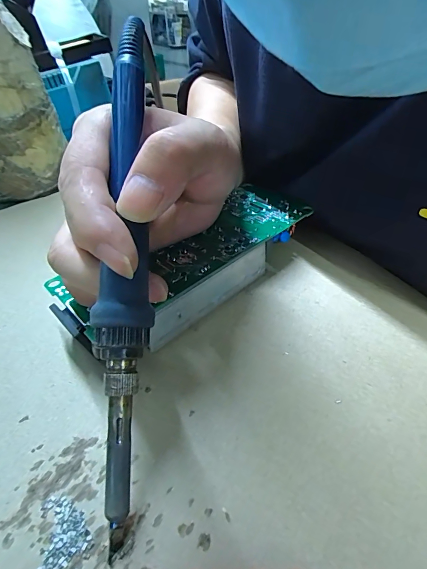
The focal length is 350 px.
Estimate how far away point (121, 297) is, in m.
0.122
